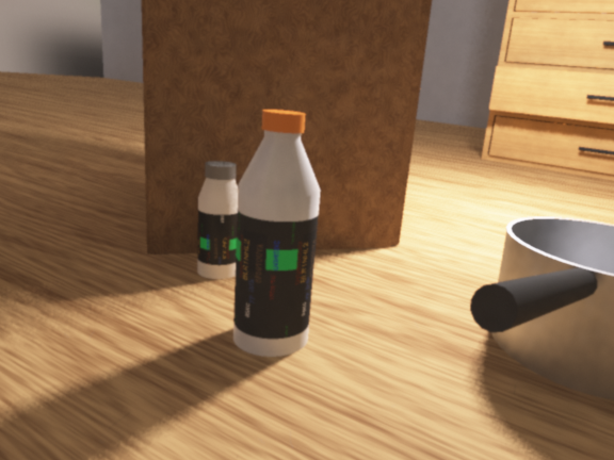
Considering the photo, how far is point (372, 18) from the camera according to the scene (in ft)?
1.82

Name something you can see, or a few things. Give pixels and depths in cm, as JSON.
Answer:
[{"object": "bottle", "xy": [217, 222], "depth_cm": 49.8}]

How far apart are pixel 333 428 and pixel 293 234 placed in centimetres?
13.1

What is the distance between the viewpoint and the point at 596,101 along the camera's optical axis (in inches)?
50.74

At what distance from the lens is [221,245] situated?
50.5 centimetres

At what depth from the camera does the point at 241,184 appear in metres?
0.36

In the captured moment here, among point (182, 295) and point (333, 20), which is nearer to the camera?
point (182, 295)

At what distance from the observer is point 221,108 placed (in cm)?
54.1

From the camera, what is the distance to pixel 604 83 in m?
1.27

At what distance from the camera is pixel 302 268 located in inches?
14.53

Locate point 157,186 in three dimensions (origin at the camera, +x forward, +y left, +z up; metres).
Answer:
(0.548, 0.159, 0.046)

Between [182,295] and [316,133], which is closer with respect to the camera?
[182,295]

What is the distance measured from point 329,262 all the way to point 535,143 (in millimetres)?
1167

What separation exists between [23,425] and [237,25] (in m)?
0.40

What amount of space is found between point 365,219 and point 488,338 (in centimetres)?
24.3

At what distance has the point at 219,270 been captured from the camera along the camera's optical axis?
513 mm

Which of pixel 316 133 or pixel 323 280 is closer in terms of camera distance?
pixel 323 280

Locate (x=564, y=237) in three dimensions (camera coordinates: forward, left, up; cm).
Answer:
(48.1, -25.7, -0.8)
